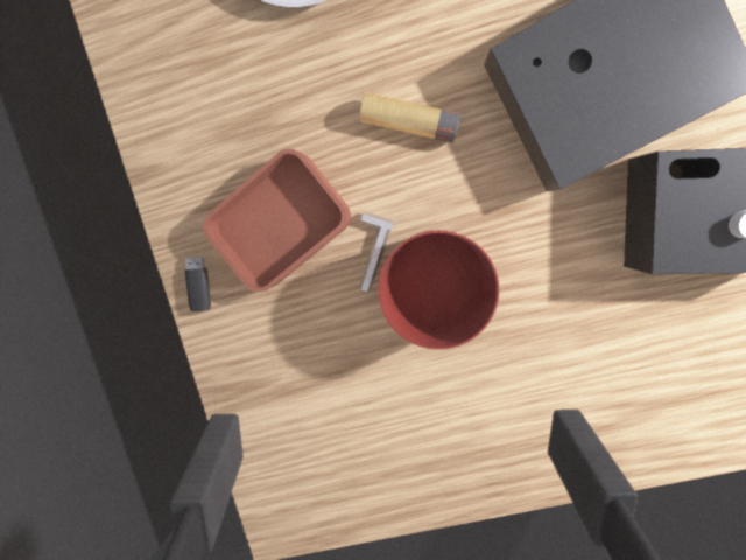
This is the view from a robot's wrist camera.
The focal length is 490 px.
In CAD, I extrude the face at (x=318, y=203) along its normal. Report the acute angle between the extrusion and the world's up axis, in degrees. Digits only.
0
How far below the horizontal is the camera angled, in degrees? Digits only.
80
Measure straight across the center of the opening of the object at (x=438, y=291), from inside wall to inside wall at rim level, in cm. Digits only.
7.6
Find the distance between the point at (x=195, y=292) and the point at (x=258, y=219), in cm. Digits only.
7.7
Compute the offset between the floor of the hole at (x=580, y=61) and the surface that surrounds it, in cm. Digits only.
1.0
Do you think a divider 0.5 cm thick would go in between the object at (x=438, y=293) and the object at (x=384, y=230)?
Yes.
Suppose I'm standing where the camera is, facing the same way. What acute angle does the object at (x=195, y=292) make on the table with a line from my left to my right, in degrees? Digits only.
86
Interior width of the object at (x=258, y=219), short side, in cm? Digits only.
6.5
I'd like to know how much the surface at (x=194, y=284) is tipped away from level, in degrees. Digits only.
2
